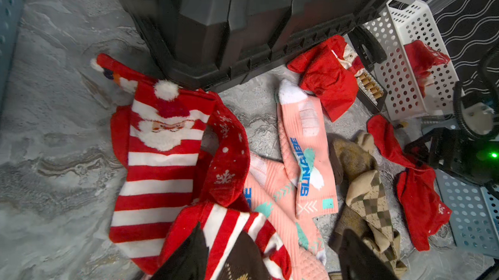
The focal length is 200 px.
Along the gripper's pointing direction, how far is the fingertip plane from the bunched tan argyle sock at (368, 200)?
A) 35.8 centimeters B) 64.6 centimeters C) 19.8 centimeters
C) 19.8 centimeters
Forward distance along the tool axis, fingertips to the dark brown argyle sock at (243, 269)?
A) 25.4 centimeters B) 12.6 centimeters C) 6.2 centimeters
C) 6.2 centimeters
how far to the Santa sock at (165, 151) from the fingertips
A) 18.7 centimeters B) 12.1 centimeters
A) 18.7 centimeters
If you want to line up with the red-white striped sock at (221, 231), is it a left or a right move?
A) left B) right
A) left
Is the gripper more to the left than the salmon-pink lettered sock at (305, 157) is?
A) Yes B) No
A) Yes
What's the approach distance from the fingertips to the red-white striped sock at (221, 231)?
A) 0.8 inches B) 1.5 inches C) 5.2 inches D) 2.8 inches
D) 2.8 inches
